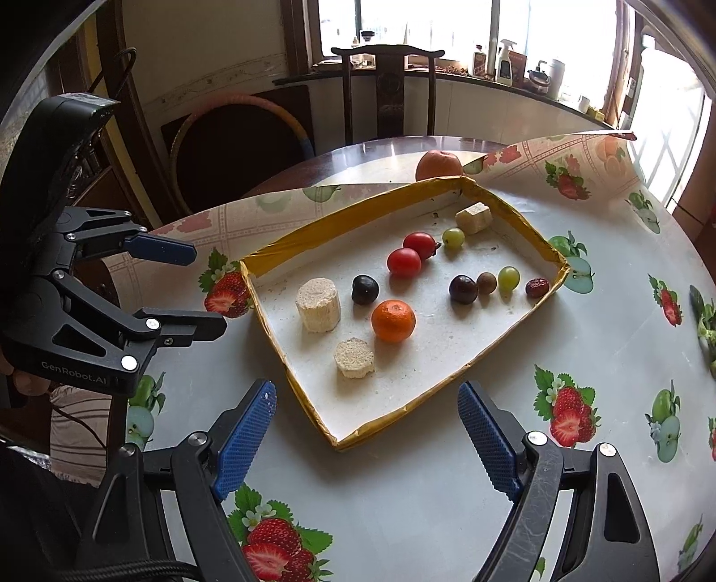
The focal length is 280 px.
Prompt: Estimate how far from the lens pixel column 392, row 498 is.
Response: 15.8 centimetres

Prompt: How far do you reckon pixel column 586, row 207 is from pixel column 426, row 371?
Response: 38.0 centimetres

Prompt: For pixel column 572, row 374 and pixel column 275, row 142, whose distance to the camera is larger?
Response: pixel column 275, row 142

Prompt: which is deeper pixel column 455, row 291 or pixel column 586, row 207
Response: pixel column 586, row 207

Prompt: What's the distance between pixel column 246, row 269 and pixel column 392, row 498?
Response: 21.8 centimetres

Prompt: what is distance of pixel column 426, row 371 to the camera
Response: 21.5 centimetres

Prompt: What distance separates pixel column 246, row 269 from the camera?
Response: 22.7 centimetres

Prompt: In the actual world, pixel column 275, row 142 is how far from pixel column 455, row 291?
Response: 121.5 centimetres

